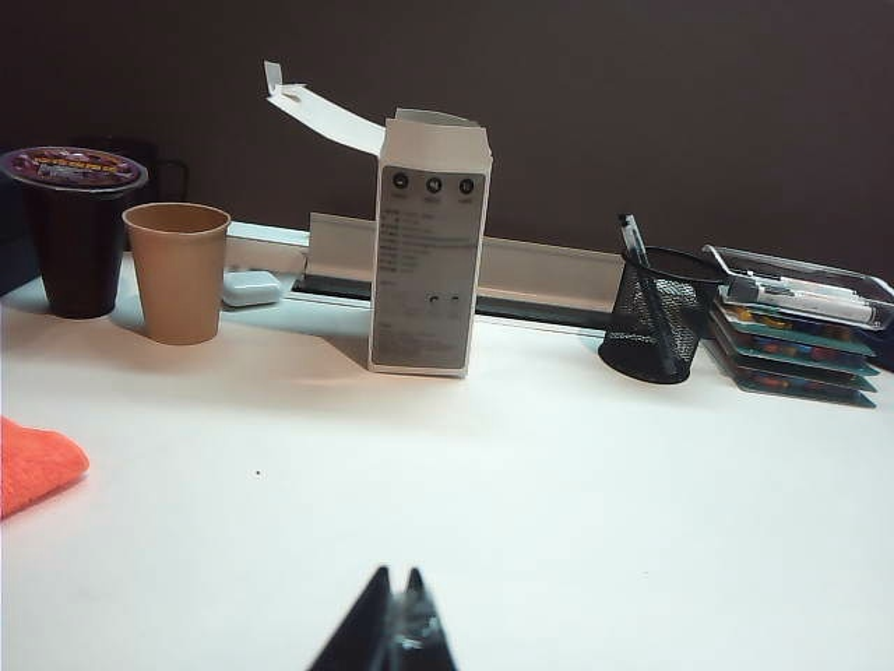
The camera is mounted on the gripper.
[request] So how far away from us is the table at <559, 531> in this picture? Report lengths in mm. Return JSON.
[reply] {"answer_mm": 362}
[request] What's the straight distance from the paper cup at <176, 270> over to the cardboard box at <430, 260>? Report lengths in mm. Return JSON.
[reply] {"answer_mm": 182}
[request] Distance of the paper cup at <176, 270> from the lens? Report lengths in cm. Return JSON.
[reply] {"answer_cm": 46}
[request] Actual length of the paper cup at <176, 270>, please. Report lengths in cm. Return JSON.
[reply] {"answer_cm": 11}
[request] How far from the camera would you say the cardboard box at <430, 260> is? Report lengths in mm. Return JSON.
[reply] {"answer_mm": 458}
